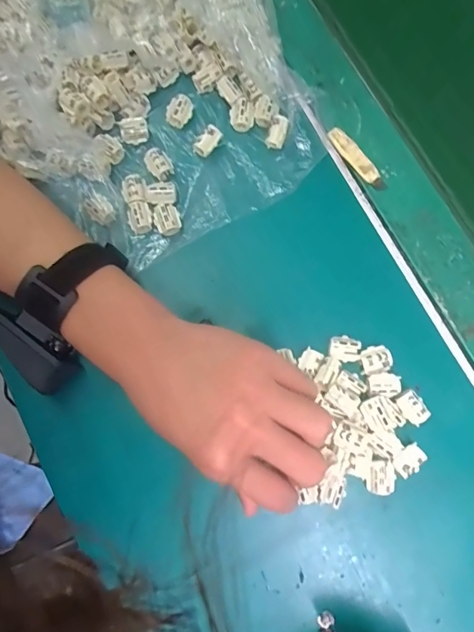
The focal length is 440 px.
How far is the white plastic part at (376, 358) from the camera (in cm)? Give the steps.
Opposite edges: (361, 362), (392, 356)
Physical size ≈ 2.3 cm
Size in pixels = √((392 − 361)² + (362 − 356)²) = 32 px
Depth = focal length × physical size / size in pixels = 440 × 2.3 / 32 = 31.6 cm
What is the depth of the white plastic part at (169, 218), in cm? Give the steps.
Opposite edges: (167, 204), (167, 236)
Physical size ≈ 2.5 cm
Size in pixels = 236 − 204 = 32 px
Depth = focal length × physical size / size in pixels = 440 × 2.5 / 32 = 34.4 cm
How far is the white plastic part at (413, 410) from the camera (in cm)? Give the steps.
Opposite edges: (403, 393), (423, 423)
Physical size ≈ 2.5 cm
Size in pixels = √((423 − 403)² + (423 − 393)²) = 36 px
Depth = focal length × physical size / size in pixels = 440 × 2.5 / 36 = 30.6 cm
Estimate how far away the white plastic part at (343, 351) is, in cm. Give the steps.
Opposite edges: (328, 348), (361, 348)
Physical size ≈ 2.3 cm
Size in pixels = 361 − 328 = 33 px
Depth = focal length × physical size / size in pixels = 440 × 2.3 / 33 = 30.7 cm
